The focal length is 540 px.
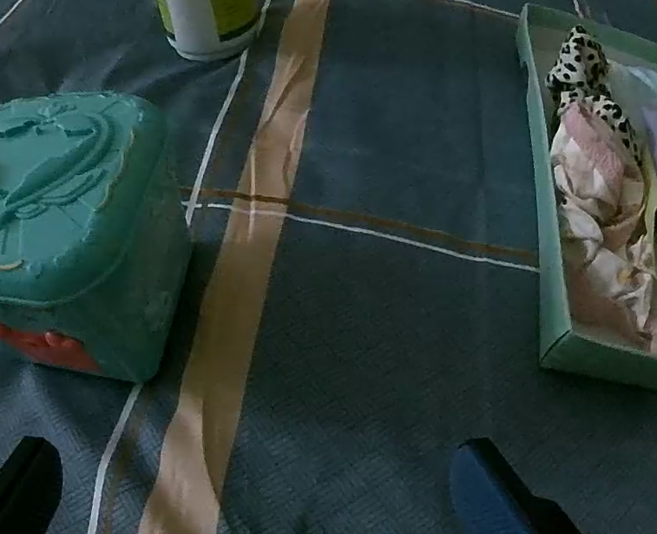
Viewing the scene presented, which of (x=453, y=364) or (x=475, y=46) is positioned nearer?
(x=453, y=364)

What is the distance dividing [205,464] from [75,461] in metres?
0.049

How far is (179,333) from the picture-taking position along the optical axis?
0.200m

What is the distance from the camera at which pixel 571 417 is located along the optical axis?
0.607 feet

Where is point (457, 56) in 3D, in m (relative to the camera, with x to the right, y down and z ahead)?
(0.082, -0.128, 0.302)

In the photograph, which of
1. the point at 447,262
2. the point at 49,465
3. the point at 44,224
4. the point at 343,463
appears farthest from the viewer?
the point at 447,262

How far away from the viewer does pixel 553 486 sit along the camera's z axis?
0.556ft

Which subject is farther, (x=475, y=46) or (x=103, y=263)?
(x=475, y=46)

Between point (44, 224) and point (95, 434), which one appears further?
point (95, 434)

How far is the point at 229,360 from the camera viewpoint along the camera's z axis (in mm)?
193

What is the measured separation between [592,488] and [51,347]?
0.201 m

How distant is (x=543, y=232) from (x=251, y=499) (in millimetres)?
159

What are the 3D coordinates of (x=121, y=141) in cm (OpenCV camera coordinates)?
(-6.1, -3.9, 14.8)

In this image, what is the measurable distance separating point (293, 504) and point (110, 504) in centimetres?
6.4

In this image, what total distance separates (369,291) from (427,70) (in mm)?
153

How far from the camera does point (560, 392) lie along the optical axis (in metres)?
0.191

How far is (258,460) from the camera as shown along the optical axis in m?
0.172

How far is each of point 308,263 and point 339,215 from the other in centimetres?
2.9

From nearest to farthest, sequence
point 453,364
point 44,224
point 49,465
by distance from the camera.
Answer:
point 49,465
point 44,224
point 453,364

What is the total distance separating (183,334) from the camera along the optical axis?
20.0 centimetres

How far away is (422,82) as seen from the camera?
0.287 meters

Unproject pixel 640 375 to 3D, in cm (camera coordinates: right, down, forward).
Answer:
(12.5, 4.0, 18.2)

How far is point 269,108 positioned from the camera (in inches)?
10.76
